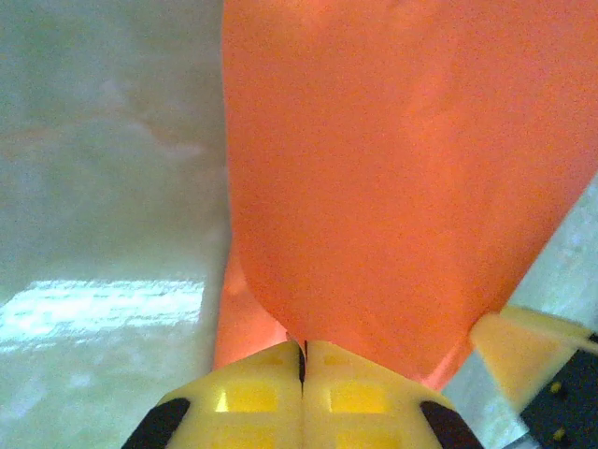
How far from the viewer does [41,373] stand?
0.347ft

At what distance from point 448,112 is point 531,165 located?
0.08m

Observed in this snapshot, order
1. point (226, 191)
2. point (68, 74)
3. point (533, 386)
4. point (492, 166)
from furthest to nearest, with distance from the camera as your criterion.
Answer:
point (492, 166) > point (533, 386) > point (226, 191) > point (68, 74)

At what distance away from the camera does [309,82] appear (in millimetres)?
119

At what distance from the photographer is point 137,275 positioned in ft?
0.37

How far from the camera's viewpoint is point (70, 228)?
9.7 centimetres

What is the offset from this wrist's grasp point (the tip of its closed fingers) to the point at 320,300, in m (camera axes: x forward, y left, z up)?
(0.061, -0.008, -0.003)

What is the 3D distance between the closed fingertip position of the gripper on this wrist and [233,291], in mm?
45

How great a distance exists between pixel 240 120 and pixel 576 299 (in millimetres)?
408

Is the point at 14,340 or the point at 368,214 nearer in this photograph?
the point at 14,340

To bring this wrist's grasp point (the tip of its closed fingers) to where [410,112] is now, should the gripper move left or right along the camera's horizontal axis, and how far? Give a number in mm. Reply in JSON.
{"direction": "right", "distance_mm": 43}

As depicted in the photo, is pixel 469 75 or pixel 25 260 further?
pixel 469 75

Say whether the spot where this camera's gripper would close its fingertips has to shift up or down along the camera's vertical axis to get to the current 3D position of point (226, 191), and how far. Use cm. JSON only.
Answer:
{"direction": "up", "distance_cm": 4.0}

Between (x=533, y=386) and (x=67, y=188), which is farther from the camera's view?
(x=533, y=386)

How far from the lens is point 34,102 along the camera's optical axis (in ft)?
0.28

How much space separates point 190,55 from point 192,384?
8.2 cm

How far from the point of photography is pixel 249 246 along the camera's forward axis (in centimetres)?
13.0

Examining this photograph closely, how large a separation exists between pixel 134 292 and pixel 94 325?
14 mm

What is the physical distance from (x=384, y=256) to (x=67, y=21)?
0.454ft

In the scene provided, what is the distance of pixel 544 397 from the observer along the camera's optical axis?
144mm

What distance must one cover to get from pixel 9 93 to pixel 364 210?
118 millimetres

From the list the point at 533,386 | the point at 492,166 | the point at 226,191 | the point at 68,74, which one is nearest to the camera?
the point at 68,74

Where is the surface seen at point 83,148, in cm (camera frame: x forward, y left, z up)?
(9.3, 5.5, 1.9)

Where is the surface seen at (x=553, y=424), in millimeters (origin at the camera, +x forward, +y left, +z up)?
(141, -99, -78)

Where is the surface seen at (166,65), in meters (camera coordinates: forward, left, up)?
(0.097, 0.035, 0.042)

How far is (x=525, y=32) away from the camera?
0.542 feet

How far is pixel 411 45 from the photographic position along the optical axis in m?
0.13
